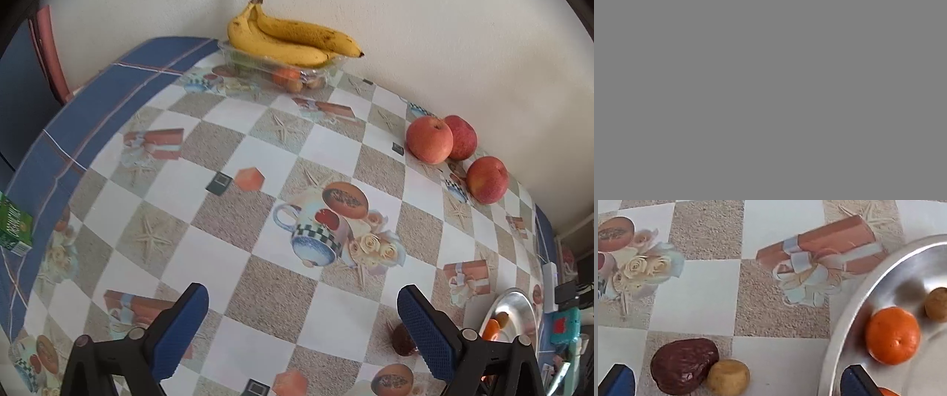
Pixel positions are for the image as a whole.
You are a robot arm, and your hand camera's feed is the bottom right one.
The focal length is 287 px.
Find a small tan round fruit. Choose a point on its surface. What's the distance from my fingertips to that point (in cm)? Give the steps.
Where the fingertips would meet: at (738, 369), depth ~ 12.9 cm
Small tan round fruit: at (729, 378), depth ~ 16.1 cm
Forward = object depth - fingertip depth = 16.1 - 12.9 = 3.2 cm
Right of the fingertips ~ -0.5 cm
Down from the fingertips ~ 1.5 cm
Straight-line distance = sqrt(forward**2 + right**2 + down**2) = sqrt(3.2**2 + (-0.5)**2 + 1.5**2) = 3.6 cm
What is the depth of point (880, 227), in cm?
20.2
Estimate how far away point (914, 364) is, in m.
0.160
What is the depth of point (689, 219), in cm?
24.2
